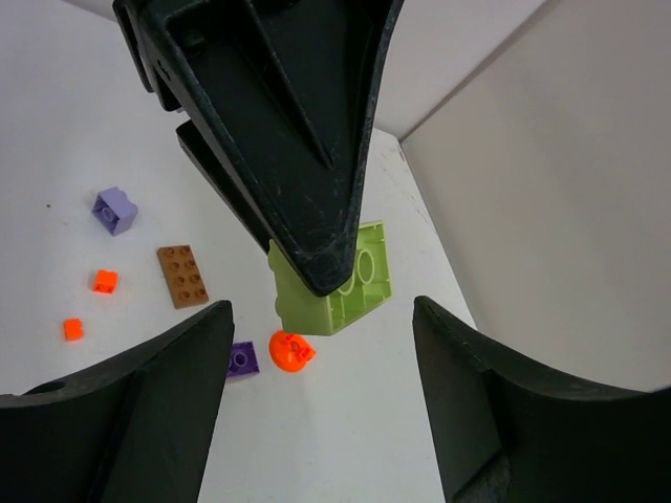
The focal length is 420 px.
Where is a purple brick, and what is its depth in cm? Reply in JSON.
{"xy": [115, 212], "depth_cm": 36.8}
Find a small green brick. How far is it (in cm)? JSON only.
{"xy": [308, 314], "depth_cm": 12.7}
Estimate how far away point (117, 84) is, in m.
0.49
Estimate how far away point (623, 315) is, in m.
0.55
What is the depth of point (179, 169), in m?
0.48
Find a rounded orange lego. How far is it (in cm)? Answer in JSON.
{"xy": [289, 350], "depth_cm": 43.1}
